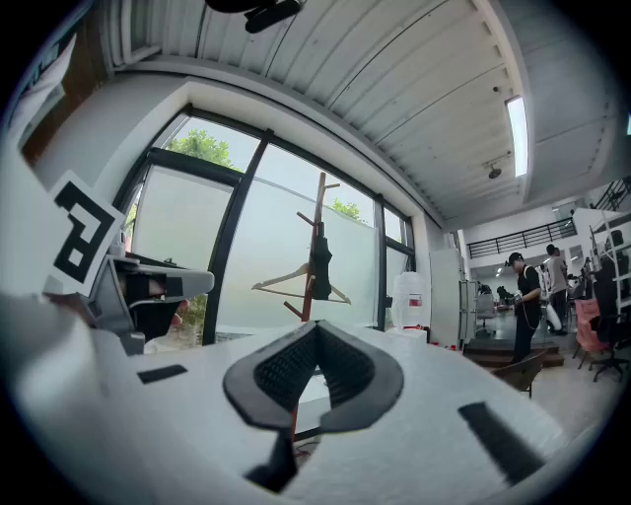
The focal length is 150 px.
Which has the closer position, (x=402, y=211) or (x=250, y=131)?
(x=250, y=131)

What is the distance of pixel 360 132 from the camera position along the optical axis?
4.789 feet

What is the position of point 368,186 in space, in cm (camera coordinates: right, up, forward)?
(72.7, 85.5, 197.2)

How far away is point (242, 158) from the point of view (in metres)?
1.19

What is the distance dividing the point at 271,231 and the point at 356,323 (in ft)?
4.23

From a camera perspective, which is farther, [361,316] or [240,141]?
[361,316]

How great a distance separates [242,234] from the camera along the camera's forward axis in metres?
1.08

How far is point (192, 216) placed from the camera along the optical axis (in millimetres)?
922

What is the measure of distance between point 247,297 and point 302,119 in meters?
1.67

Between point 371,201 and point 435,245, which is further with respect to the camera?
point 435,245

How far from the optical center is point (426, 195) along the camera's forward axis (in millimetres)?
2253

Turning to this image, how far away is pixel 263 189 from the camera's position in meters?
1.24

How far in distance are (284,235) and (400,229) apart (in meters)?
2.12

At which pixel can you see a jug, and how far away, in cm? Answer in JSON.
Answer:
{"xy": [409, 301], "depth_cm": 105.4}

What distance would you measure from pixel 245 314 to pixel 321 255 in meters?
0.83

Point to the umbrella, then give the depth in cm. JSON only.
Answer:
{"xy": [317, 264], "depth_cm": 56.5}

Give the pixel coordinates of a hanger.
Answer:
(294, 281)

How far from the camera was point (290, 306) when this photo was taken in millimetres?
579

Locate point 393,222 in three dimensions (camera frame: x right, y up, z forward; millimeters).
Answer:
(1289, 412, 2322)

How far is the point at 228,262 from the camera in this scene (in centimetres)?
99.5
